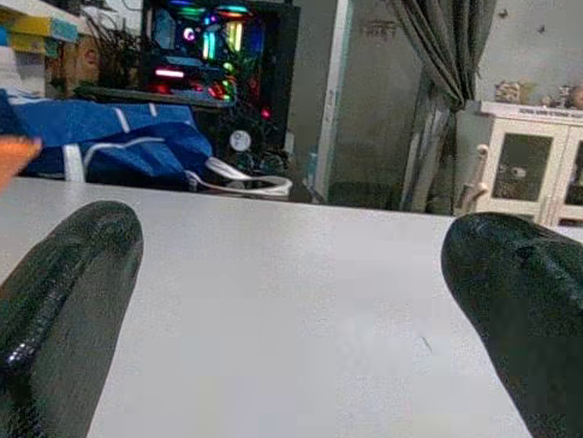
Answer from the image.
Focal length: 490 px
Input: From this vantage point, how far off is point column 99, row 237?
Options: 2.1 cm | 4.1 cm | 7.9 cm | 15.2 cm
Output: 7.9 cm
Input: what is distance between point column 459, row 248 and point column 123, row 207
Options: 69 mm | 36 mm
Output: 69 mm
